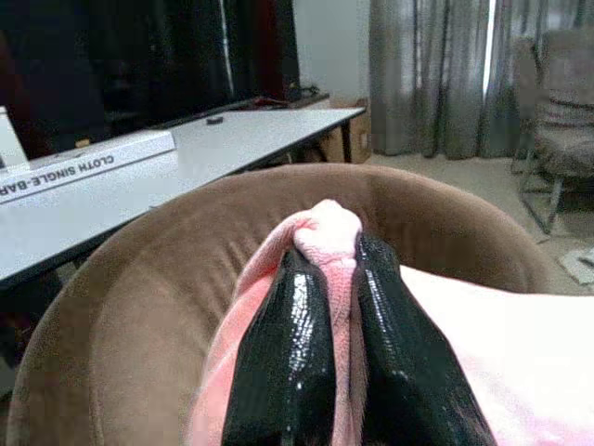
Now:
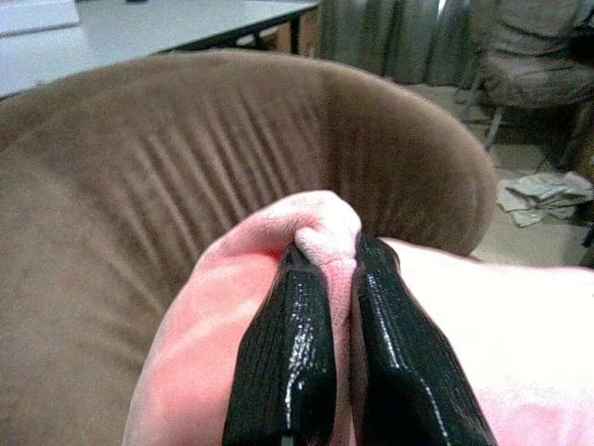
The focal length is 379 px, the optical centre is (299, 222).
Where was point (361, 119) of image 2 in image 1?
[406, 213]
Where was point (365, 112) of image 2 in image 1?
[408, 207]
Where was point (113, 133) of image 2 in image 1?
[204, 243]
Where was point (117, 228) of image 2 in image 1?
[206, 317]
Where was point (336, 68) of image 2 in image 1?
[381, 170]
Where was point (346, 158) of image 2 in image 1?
[395, 247]
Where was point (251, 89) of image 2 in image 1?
[310, 196]
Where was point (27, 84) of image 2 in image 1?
[144, 208]
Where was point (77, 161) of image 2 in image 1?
[179, 267]
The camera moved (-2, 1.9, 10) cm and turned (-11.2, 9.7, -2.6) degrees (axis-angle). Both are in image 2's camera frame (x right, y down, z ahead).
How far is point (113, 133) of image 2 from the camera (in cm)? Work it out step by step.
In image 1: (204, 243)
Lens distortion: small
Without the rotation = (204, 243) rotated by (11.2, -9.7, 2.6) degrees = (131, 161)
Parallax in y = 161 - 133 = 28 px
Pixels from centre = 161 - 222 = -61 px
Depth = (focal length * move down - pixels from centre * move ahead) / parallax = (379 * 1.9 - (-61) * 10) / 28 = (720.1 - (-610)) / 28 = 1330.1 / 28 = 47.5 cm
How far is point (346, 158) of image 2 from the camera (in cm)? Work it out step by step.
In image 1: (395, 247)
Lens distortion: small
Without the rotation = (395, 247) rotated by (11.2, -9.7, 2.6) degrees = (330, 176)
Parallax in y = 176 - 158 = 18 px
Pixels from centre = 176 - 222 = -46 px
Depth = (focal length * move down - pixels from centre * move ahead) / parallax = (379 * 1.9 - (-46) * 10) / 18 = (720.1 - (-460)) / 18 = 1180.1 / 18 = 65.6 cm
